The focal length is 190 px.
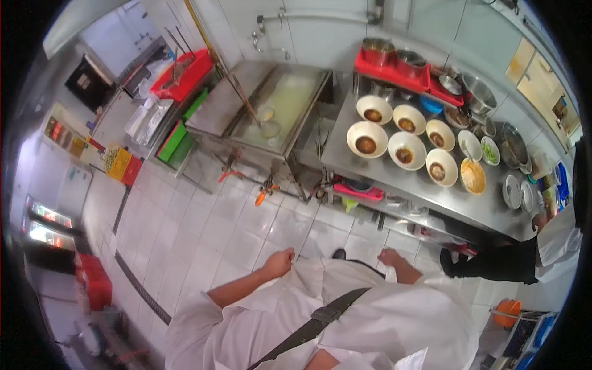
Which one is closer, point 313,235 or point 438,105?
point 438,105

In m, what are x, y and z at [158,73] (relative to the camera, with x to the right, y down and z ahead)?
(-1.039, -0.827, 0.943)

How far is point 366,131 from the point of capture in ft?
2.25

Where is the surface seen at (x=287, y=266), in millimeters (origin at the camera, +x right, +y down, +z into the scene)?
(-32, 252, 549)

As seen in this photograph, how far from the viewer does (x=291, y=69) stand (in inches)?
37.19

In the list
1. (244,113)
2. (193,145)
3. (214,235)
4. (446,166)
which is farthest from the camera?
(214,235)

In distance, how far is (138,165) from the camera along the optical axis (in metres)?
2.05

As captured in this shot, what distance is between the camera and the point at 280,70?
3.173 ft

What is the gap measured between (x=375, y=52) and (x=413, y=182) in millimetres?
580

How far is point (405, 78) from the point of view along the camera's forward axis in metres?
0.62

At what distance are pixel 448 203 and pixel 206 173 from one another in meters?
1.86

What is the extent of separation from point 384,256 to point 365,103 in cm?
62.5

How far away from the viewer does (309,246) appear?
1394 mm

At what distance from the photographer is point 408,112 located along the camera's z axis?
64.9 cm

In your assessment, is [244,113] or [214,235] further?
[214,235]

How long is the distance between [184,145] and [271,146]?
89.0 centimetres

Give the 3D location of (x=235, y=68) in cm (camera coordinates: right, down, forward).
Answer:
(-42.9, -79.4, 107.4)

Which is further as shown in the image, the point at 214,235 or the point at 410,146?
the point at 214,235

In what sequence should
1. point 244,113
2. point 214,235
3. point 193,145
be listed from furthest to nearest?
point 214,235, point 193,145, point 244,113

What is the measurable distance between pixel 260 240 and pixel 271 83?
3.787ft

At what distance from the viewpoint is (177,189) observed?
1.67 m

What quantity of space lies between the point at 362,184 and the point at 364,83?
484 millimetres

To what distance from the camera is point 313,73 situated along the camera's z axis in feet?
3.04
